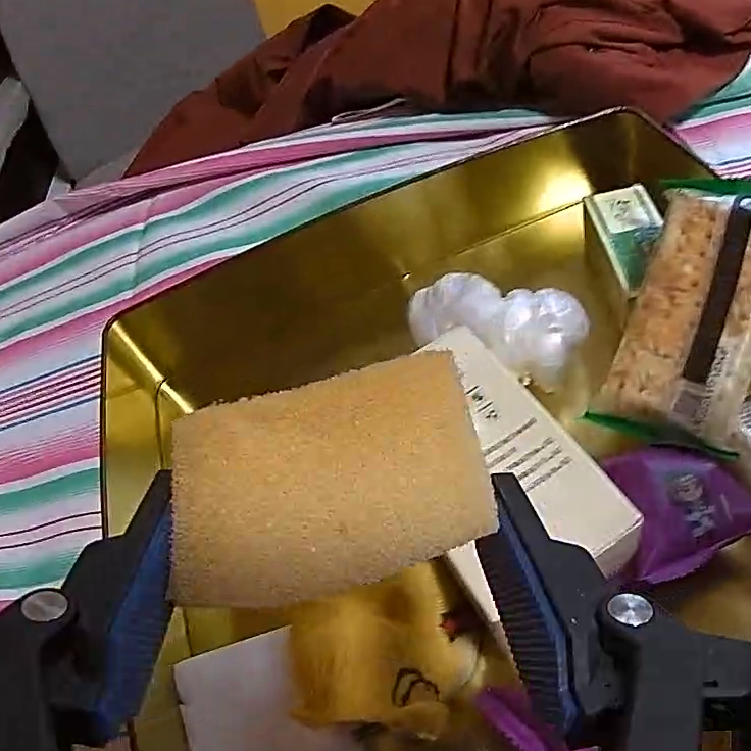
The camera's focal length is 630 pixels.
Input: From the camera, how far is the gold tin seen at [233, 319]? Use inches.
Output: 12
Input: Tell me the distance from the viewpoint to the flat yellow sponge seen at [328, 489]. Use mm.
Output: 92
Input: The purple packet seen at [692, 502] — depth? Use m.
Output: 0.16
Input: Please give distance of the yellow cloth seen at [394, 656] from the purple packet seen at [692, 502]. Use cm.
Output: 10
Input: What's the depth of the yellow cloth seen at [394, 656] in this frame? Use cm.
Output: 15
